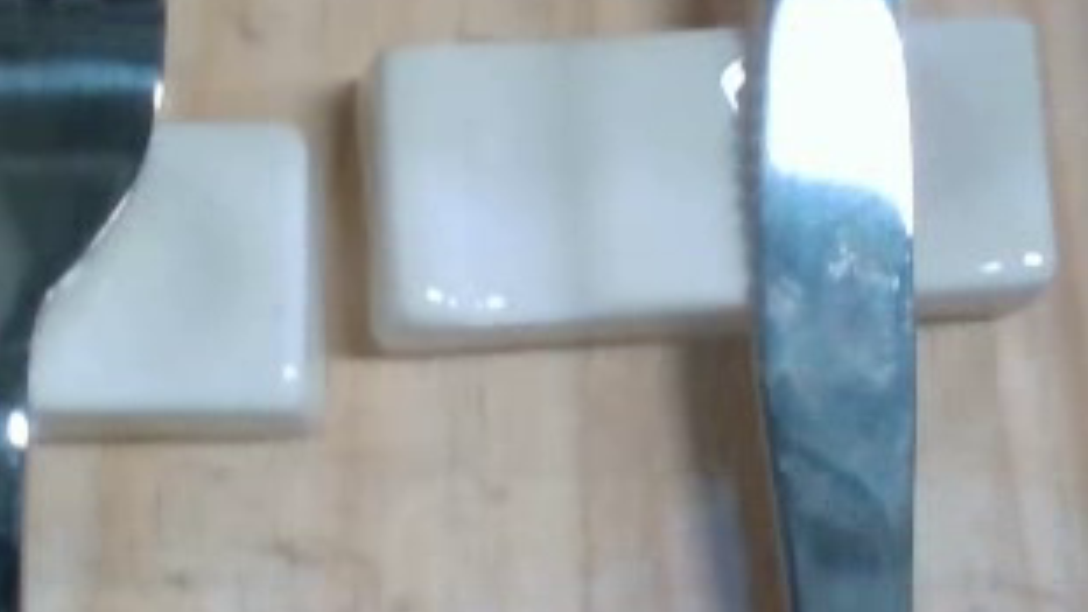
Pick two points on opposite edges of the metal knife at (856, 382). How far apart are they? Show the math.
True span: about 1.7 cm
Edge pixels: (761, 384), (915, 382)
Span in pixels = sqrt((915 - 761)^2 + (384 - 382)^2) = 154 px
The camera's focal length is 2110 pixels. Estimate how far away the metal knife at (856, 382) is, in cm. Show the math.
Depth = focal length * true span / span in pixels = 2110 * 1.7 / 154 = 23.3 cm
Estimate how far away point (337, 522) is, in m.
0.234
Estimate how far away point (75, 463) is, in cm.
23.2
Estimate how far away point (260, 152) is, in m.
0.224
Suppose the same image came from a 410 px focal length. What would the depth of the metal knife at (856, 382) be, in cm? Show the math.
Depth = focal length * true span / span in pixels = 410 * 1.7 / 154 = 4.5 cm
